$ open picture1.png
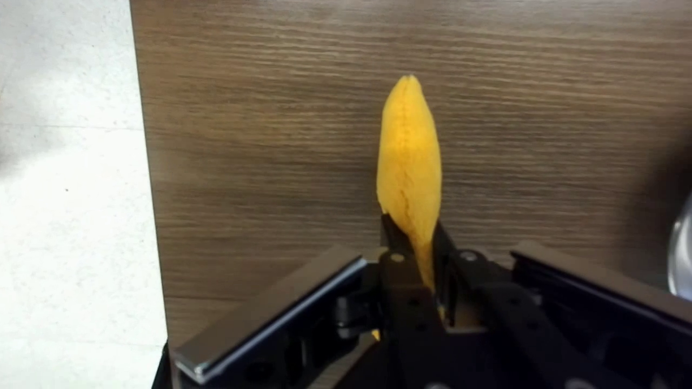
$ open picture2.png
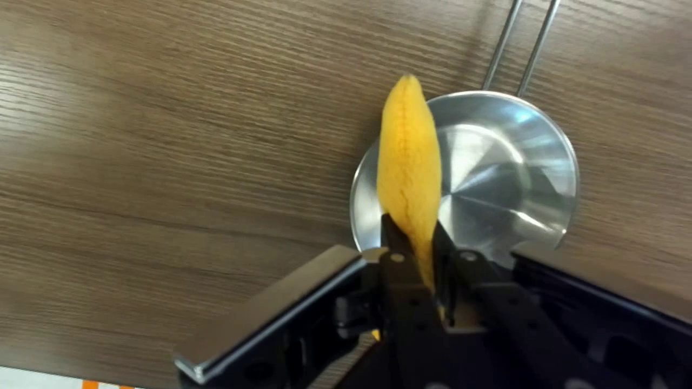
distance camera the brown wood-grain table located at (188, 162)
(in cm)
25.5
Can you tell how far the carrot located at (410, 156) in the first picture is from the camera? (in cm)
15.4
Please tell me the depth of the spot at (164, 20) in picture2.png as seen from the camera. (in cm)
22.6
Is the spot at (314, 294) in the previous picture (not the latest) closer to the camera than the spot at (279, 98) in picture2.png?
Yes.
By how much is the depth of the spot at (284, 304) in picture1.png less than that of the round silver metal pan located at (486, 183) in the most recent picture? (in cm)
14.9
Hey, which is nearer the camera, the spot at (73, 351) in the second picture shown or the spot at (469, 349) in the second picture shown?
spot at (469, 349) in the second picture shown
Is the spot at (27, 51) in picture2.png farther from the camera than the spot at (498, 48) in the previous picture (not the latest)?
Yes.
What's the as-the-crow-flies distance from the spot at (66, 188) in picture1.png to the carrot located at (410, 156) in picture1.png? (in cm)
112.9
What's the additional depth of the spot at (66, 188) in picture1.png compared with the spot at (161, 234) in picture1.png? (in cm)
78.1
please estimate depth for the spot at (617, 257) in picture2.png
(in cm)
28.1
